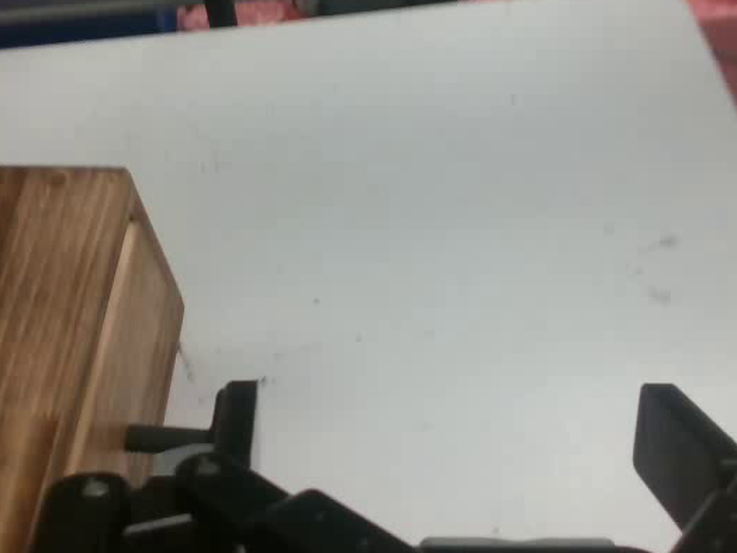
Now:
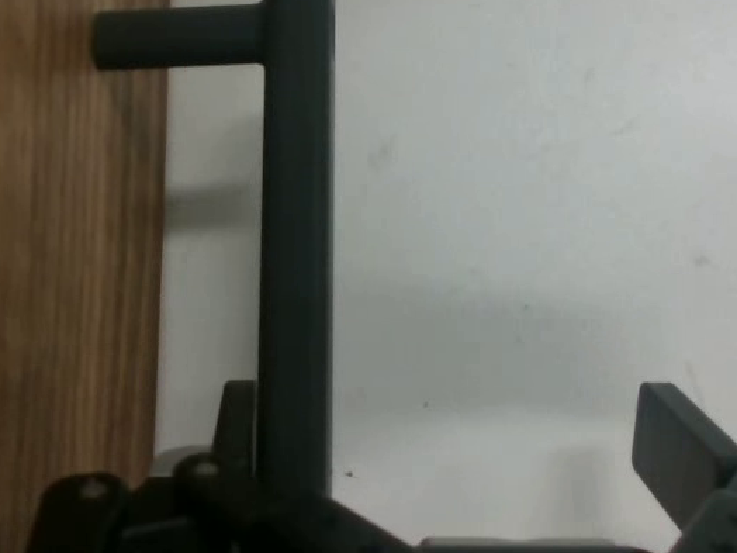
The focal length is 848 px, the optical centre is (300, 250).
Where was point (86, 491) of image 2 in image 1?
on the gripper
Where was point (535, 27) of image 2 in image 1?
[350, 450]
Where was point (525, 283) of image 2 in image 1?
out of view
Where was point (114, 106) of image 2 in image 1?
[128, 470]
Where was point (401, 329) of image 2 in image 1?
out of view
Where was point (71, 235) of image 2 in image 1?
hidden
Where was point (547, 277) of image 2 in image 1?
out of view
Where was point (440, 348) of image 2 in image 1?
out of view
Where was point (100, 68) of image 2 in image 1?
[127, 451]
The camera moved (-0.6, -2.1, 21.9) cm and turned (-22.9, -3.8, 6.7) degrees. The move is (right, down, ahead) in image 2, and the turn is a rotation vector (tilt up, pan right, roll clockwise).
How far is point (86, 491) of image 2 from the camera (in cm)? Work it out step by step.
Same point in image 1: it moves with the camera, so can't triangulate
Estimated depth ≈ 12.1 cm
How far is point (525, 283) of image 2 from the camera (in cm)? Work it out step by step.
Same point in image 1: out of view, so can't triangulate
Estimated depth ≈ 23.0 cm
